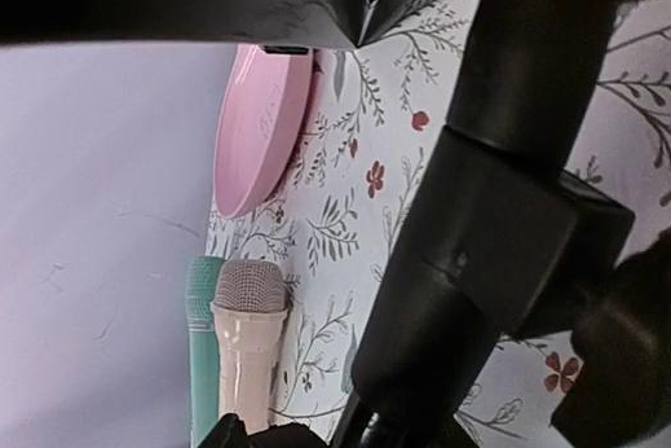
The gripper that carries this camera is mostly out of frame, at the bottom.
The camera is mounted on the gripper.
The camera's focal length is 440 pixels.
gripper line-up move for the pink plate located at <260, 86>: Left: 2.5 inches, up: 0.8 inches.
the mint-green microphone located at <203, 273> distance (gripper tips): 12.6 inches.
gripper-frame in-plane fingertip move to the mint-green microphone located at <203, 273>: Left: 4.6 inches, down: 5.3 inches.
